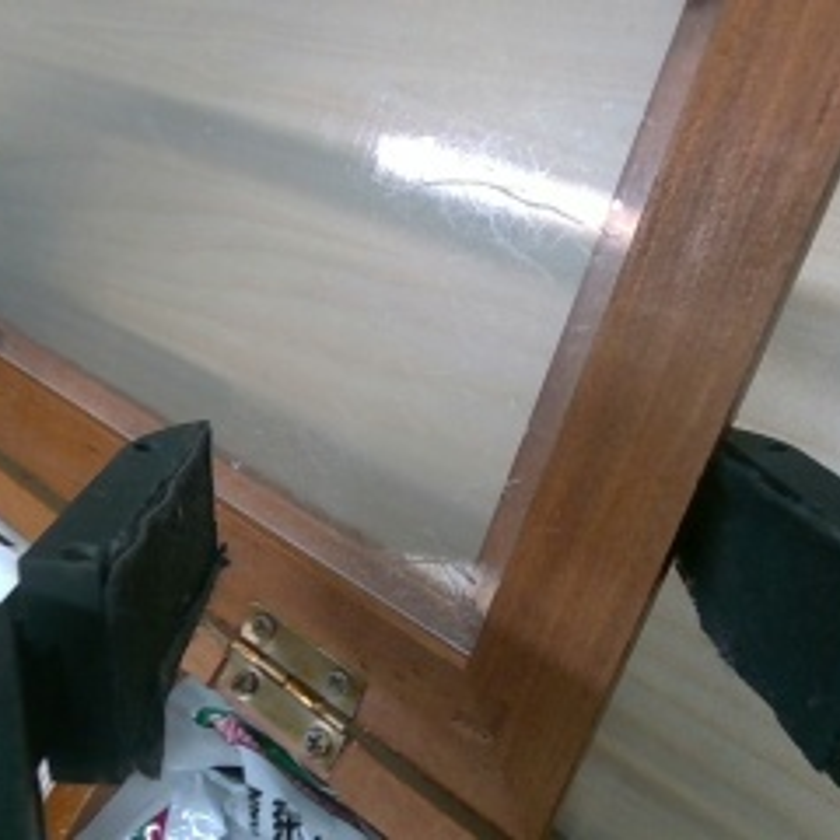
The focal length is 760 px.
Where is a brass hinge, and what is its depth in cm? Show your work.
Location: (292, 691)
Edge pixels: (265, 730), (317, 651)
Apparent size = sqrt((317 - 265)^2 + (730 - 651)^2) = 95 px
Actual size ≈ 1.4 cm
Distance from the camera = focal length * actual size / apparent size = 760 * 1.4 / 95 = 11.2 cm
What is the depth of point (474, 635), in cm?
11.8
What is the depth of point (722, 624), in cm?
8.6
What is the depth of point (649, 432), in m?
0.083
